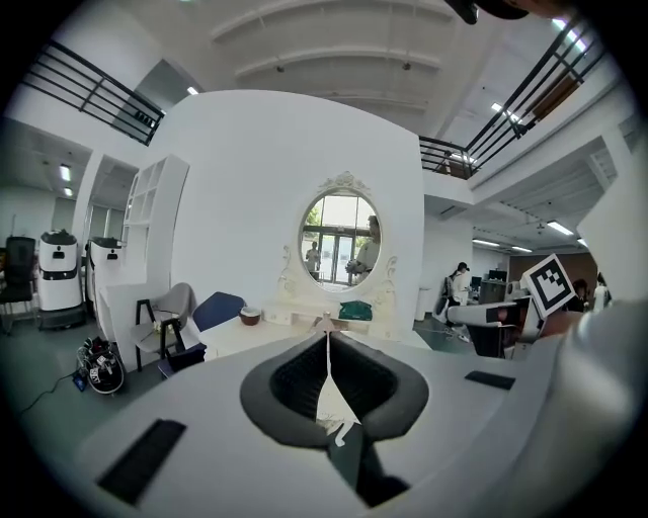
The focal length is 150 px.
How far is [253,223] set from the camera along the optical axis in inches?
35.50

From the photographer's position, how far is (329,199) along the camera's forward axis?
847 millimetres

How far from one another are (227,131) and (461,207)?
3.94 metres

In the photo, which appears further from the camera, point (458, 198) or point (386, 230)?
point (458, 198)

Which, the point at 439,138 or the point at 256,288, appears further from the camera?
the point at 439,138

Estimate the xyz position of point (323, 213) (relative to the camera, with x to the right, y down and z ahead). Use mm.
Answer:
(-6, -254, 854)

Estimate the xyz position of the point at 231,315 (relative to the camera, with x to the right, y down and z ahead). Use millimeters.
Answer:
(-594, 364, 854)

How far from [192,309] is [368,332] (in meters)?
1.34

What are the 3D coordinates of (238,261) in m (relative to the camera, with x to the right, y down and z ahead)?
(-0.563, 0.021, 0.922)

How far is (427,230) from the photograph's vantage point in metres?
3.18

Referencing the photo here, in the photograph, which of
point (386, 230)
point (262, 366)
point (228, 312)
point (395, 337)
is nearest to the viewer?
point (262, 366)

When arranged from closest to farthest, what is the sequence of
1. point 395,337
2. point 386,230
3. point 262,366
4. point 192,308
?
1. point 262,366
2. point 395,337
3. point 386,230
4. point 192,308

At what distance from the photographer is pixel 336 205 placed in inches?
33.17

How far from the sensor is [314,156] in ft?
2.79

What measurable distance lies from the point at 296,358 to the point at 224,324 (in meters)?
0.77

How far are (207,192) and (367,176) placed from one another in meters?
1.21

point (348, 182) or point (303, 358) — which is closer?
point (303, 358)

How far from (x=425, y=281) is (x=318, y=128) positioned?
360.9 centimetres

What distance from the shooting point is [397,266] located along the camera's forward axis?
2.533ft

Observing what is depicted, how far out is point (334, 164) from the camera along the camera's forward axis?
2.727ft

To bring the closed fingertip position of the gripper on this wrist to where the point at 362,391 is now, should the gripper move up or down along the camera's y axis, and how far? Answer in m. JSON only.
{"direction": "down", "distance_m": 0.024}

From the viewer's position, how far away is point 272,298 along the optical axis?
2.814ft

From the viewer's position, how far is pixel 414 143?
775 mm

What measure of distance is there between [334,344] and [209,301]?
118.3 cm

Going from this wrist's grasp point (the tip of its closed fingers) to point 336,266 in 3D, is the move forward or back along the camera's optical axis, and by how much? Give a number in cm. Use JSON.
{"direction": "forward", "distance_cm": 72.8}

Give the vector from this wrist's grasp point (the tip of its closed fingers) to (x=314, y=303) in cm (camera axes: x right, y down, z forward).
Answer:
(-6.4, 19.4, 71.1)

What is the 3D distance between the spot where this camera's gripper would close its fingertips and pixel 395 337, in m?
0.67
